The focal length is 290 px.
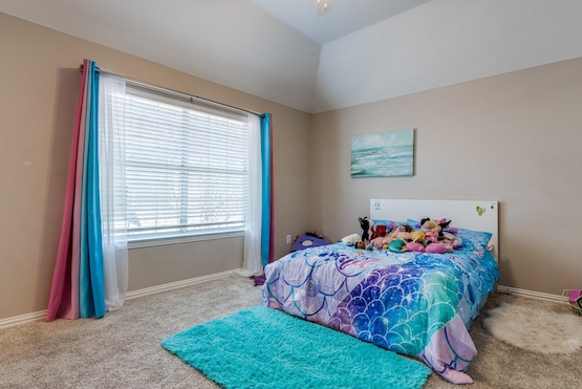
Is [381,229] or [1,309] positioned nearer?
[1,309]

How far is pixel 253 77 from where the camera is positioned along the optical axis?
11.6 feet

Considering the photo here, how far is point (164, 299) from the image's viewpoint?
8.93 ft

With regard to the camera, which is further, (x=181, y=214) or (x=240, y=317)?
(x=181, y=214)

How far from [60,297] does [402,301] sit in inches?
98.7

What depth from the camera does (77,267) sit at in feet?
7.49

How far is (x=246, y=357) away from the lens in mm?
1705

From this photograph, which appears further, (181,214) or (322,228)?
(322,228)

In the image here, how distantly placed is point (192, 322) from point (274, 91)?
289cm

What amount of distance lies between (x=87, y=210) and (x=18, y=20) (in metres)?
1.46

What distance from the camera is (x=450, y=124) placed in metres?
3.34

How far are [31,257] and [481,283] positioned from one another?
340 cm

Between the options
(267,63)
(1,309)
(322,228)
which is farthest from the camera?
(322,228)

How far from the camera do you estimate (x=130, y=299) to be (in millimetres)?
2709

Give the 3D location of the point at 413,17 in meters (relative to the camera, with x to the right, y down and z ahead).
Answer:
(1.23, -1.77, 2.94)

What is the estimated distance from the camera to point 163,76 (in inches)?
117

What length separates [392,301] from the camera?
1820mm

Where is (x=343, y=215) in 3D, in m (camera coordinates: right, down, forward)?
(0.76, 0.31, 4.23)

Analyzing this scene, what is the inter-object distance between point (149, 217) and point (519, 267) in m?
3.75

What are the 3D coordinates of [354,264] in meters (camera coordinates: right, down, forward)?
(0.47, 0.51, 2.11)

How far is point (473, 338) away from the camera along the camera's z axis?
77.7 inches

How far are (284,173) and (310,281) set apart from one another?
2.15 meters

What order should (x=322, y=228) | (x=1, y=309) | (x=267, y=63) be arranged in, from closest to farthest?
(x=1, y=309), (x=267, y=63), (x=322, y=228)
